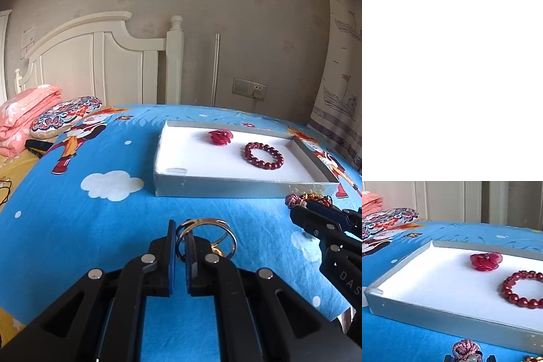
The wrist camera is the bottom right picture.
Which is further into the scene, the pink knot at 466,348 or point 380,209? point 380,209
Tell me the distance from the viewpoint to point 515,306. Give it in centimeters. 21.8cm
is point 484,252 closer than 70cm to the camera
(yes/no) yes
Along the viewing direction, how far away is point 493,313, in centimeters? 21.1cm
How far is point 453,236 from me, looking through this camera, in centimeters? 45.7cm
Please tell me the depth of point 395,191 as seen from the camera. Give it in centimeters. 113.6cm
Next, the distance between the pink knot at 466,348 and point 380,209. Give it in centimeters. 130.7cm
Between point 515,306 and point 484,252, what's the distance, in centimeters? 12.3cm
